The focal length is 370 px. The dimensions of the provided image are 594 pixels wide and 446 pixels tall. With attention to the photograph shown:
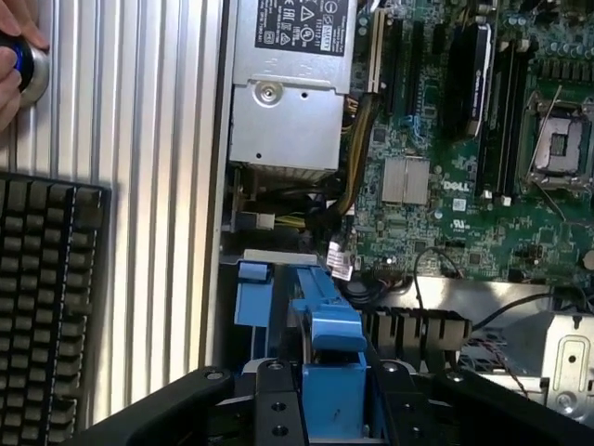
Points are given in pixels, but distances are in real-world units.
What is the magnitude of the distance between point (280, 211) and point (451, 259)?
0.185 meters

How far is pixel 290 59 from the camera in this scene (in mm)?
205

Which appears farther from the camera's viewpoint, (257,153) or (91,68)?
(91,68)

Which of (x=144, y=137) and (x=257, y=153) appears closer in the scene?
(x=257, y=153)

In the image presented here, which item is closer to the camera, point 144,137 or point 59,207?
point 59,207

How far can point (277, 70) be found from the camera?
8.10 inches

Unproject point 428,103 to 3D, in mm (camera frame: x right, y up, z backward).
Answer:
(130, 122, -359)

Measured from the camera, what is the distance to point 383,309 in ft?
1.029

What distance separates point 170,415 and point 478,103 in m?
0.307

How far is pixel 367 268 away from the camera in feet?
1.202

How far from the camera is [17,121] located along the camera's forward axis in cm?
36.2

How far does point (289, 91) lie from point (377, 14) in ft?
0.638

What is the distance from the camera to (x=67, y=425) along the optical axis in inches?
13.80

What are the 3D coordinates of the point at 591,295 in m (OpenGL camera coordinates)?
(0.289, -0.067, -0.353)

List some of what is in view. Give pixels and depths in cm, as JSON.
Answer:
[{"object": "keyboard", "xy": [46, 307], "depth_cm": 34.2}]

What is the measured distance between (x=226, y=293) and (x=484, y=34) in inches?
11.06

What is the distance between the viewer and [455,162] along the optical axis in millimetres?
363

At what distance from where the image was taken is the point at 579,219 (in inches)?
14.68
